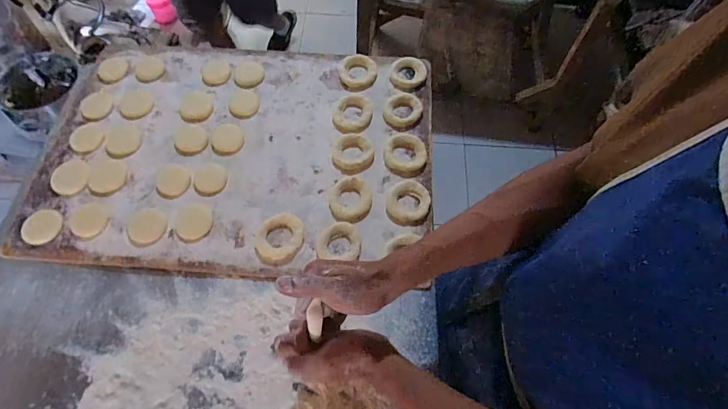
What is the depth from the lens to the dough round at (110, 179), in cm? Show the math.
Edge pixels: (88, 177), (127, 177)
Physical size across the line of sight ≈ 6.0 cm
Apparent size = 127 - 88 = 39 px
Focal length ≈ 400 px
Distance from the camera = focal length × physical size / apparent size = 400 × 6.0 / 39 = 61.5 cm
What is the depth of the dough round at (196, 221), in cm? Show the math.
Edge pixels: (174, 224), (213, 224)
Physical size across the line of sight ≈ 5.4 cm
Apparent size = 213 - 174 = 39 px
Distance from the camera = focal length × physical size / apparent size = 400 × 5.4 / 39 = 55.4 cm
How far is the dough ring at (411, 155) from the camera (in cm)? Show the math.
Edge pixels: (383, 156), (428, 156)
Physical size across the line of sight ≈ 6.9 cm
Apparent size = 428 - 383 = 45 px
Distance from the camera = focal length × physical size / apparent size = 400 × 6.9 / 45 = 61.3 cm
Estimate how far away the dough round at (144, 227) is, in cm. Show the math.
Edge pixels: (127, 226), (167, 226)
Physical size across the line of sight ≈ 5.8 cm
Apparent size = 167 - 127 = 40 px
Distance from the camera = focal length × physical size / apparent size = 400 × 5.8 / 40 = 58.0 cm
